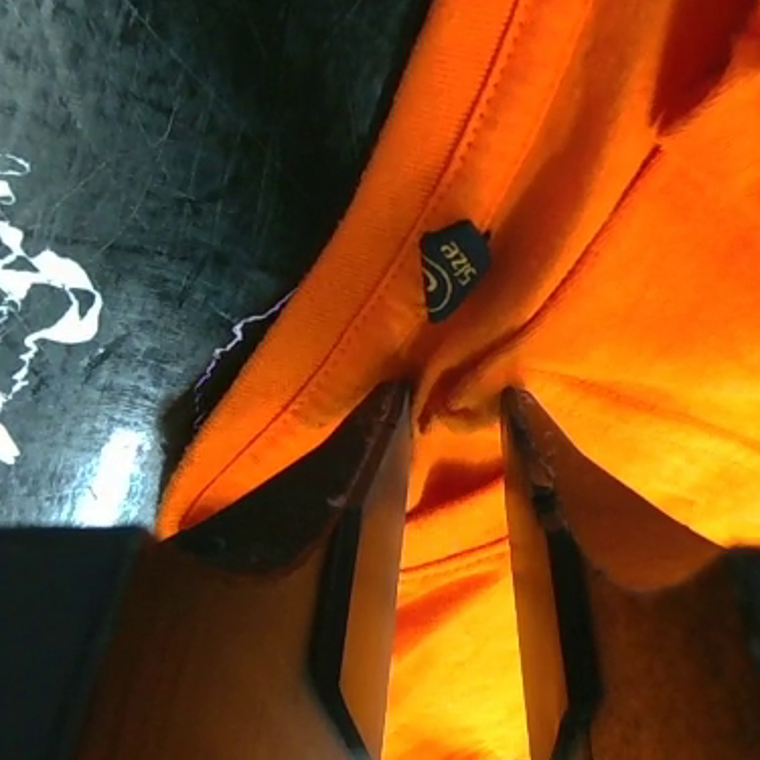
The distance from the camera to the orange cloth at <756, 76> comes out to 10.8 cm.
The distance from the camera to the small dark label at <454, 252> comes out to 12.9 cm.
The side offset from the fingertips to the orange cloth at <756, 76> works out to 4.2 cm to the right.
